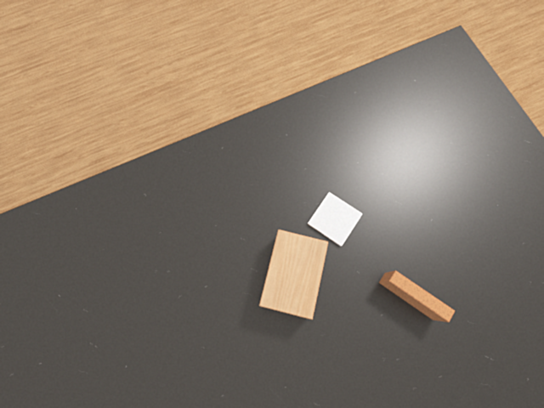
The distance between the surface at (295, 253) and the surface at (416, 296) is 131mm.
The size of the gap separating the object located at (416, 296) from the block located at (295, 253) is 70mm.
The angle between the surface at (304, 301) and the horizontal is 0°.
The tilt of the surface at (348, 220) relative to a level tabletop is 0°.
